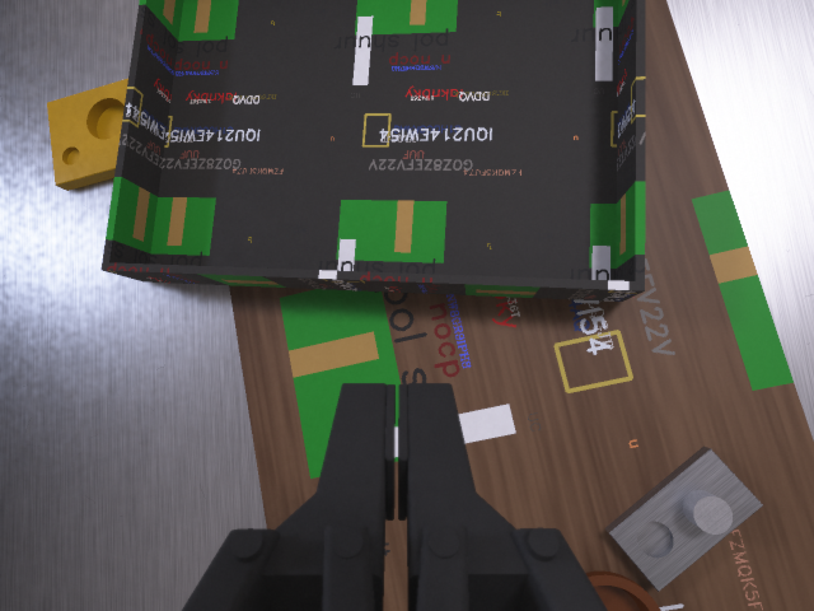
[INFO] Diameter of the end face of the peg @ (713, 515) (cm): 1.8 cm
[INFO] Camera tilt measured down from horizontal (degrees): 79°
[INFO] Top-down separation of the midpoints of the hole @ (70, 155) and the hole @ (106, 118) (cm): 3.4 cm
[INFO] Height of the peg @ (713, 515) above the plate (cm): 1.3 cm
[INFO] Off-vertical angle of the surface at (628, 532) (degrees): 90°
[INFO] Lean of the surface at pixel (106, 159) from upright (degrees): 90°
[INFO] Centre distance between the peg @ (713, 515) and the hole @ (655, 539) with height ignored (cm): 2.8 cm
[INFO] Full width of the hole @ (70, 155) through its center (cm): 1.3 cm
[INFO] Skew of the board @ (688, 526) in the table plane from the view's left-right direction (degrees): 40°
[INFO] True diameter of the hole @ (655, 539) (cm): 1.8 cm
